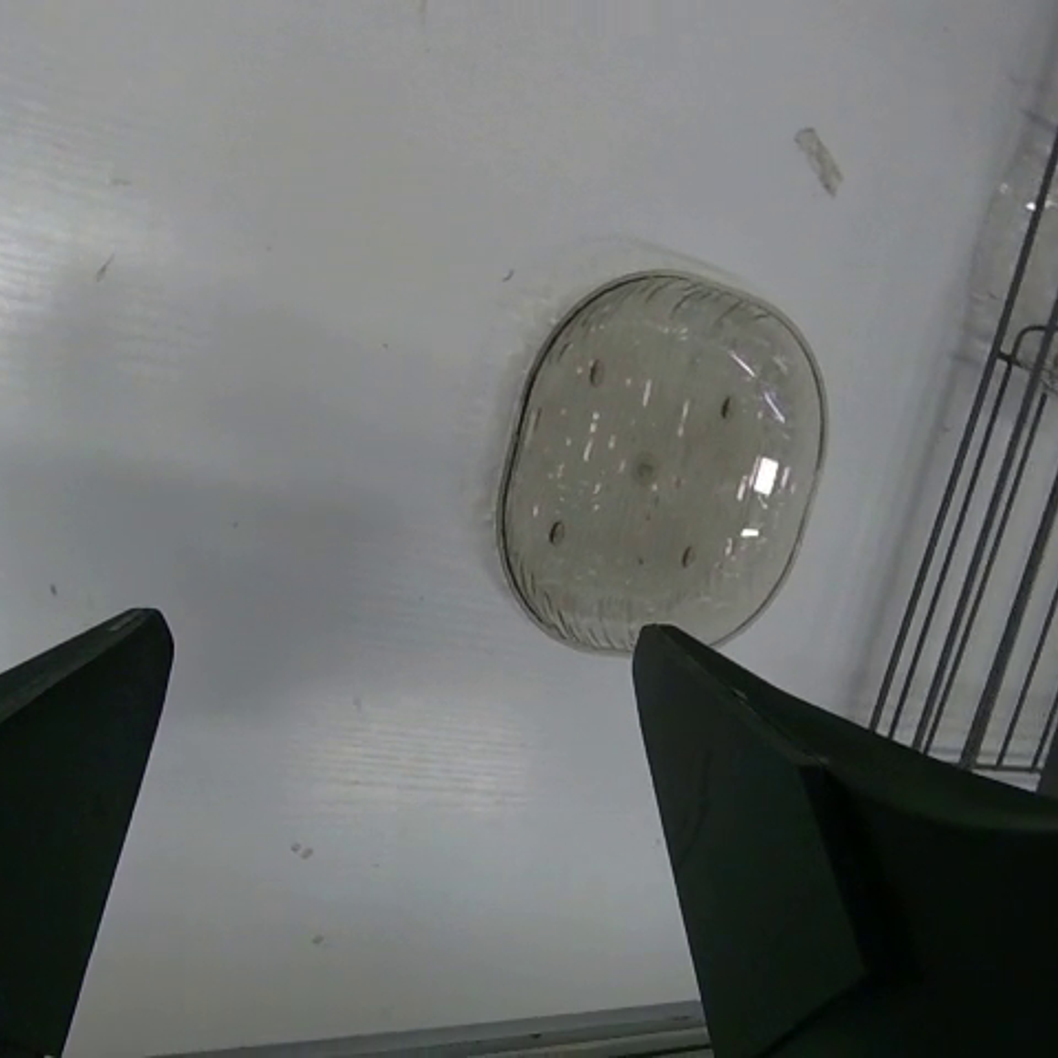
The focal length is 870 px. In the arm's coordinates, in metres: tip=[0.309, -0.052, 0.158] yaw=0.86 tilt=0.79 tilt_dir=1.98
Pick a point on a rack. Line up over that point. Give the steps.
Rack: pixel (1012, 660)
Going straight down, the gripper lands at: (233, 507)
Error right in the image ≈ 0.402 m
Error up in the image ≈ -0.102 m
Image right, in the arm's axes = (cos(yaw), sin(yaw)) = (cos(0.86), sin(0.86)) = (0.652, 0.758)
Image up, in the arm's axes = (-sin(yaw), cos(yaw)) = (-0.758, 0.652)
Move = error right × image right + error up × image up = 0.402 × (0.652, 0.758) + (-0.102) × (-0.758, 0.652) = (0.339, 0.238) m
Goal = tip + move = (0.309, -0.052) + (0.339, 0.238) = (0.648, 0.186) m
Length of the move = √(0.339² + 0.238²) = 0.414 m
Lined up to begin with (within 0.02 m)? 0.414 ≥ 0.02, so no
